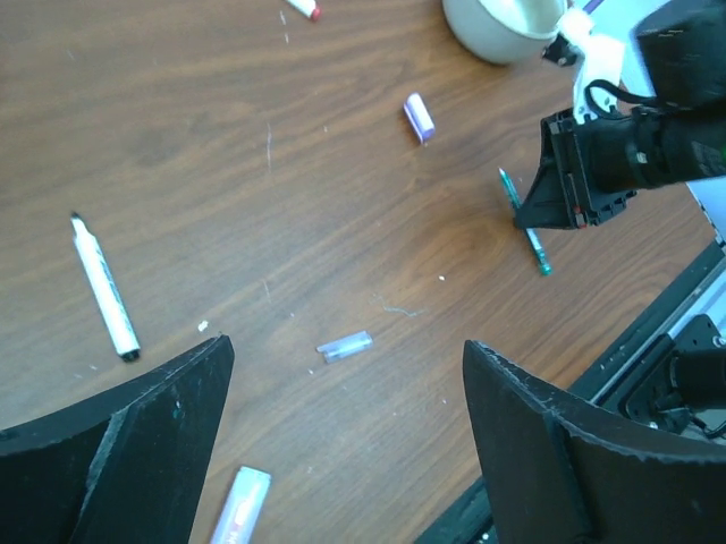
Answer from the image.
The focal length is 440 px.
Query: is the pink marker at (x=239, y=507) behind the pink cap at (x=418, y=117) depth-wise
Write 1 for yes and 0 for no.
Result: 0
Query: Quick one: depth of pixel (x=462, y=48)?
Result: Roughly 50.6 cm
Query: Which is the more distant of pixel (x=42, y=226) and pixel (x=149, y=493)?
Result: Pixel (x=42, y=226)
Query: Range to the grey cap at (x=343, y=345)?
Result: Roughly 35.6 cm
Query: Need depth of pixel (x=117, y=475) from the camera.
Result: Roughly 8.0 cm
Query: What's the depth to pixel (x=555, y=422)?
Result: Roughly 8.0 cm
